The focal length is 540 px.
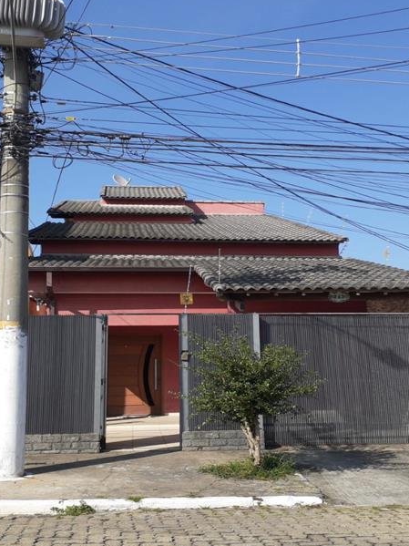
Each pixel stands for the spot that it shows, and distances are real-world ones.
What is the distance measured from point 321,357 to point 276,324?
100 cm

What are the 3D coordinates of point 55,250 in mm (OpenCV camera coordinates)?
(-4173, -628, 15038)

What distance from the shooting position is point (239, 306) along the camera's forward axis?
1105 cm

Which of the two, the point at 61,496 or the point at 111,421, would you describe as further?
the point at 111,421

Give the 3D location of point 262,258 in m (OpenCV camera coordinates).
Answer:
(1.72, -0.42, 15.81)

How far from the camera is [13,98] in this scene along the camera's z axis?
27.1 ft

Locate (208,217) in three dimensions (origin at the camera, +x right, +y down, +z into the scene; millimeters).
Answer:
(133, -1997, 19470)

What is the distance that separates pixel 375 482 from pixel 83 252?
34.2 ft

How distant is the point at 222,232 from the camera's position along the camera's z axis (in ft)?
54.6

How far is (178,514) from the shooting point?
6.15m

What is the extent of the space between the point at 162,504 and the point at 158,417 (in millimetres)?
7144

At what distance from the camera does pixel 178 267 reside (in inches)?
531

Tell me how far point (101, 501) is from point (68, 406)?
9.88ft

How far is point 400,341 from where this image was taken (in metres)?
9.81

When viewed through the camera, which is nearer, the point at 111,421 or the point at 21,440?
the point at 21,440

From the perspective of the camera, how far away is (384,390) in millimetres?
9566

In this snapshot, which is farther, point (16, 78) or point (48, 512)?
point (16, 78)

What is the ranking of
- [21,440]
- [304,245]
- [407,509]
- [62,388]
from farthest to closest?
[304,245]
[62,388]
[21,440]
[407,509]

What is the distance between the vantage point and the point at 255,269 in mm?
12947

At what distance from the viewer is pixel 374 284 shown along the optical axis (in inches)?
435

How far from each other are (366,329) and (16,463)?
20.7 ft

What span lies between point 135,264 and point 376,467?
7.64m

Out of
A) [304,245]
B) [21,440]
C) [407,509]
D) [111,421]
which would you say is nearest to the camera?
[407,509]
